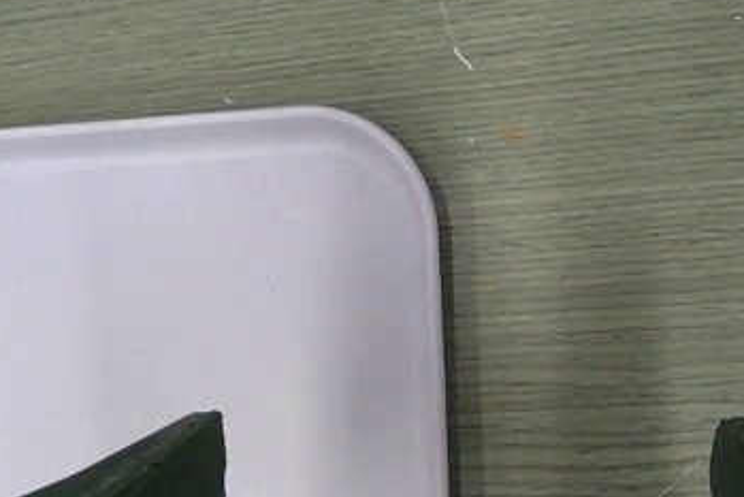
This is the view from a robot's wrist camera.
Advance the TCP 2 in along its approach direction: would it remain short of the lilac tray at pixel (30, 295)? Yes.
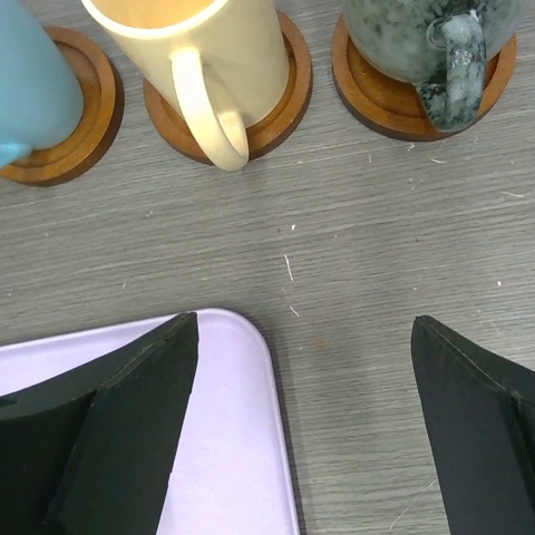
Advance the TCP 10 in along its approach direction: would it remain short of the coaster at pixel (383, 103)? No.
